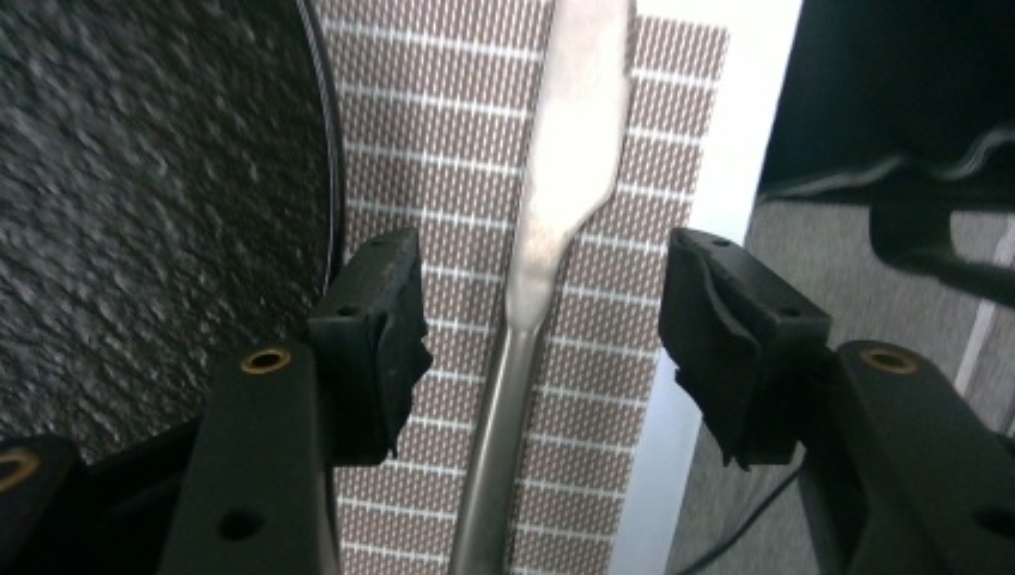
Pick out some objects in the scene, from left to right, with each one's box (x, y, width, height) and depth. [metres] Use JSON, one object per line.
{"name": "black round plate", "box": [0, 0, 342, 460], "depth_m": 0.114}
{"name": "woven placemat", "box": [318, 0, 410, 575], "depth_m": 0.118}
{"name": "silver butter knife", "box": [450, 0, 182, 575], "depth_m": 0.119}

